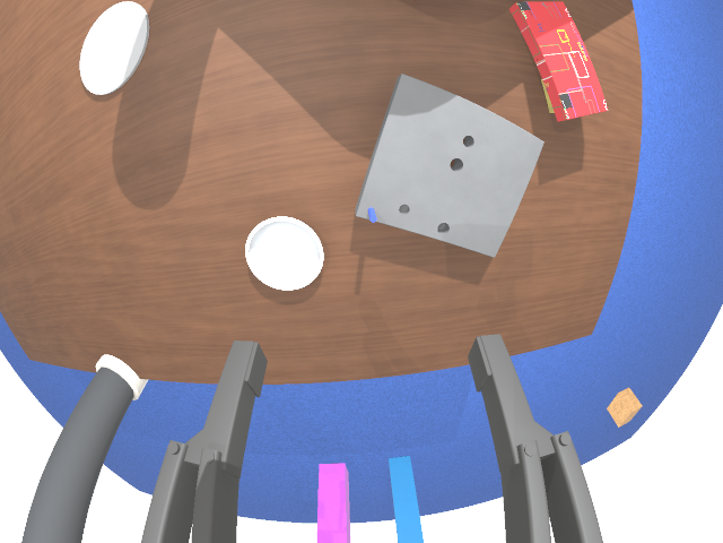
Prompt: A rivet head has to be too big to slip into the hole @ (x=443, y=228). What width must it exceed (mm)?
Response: 10

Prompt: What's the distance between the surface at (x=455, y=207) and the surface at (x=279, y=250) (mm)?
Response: 154

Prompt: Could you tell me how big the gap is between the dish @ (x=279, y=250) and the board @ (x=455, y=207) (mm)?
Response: 37

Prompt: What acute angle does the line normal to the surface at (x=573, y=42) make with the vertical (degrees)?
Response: 10

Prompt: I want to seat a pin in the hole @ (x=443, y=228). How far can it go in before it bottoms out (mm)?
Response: 11

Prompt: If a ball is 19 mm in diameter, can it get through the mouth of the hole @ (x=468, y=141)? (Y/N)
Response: N.

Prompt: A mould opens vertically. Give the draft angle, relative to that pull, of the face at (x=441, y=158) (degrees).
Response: 90

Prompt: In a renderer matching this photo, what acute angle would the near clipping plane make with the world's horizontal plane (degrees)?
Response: 29

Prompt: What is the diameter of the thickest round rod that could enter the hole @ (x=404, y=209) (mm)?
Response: 8

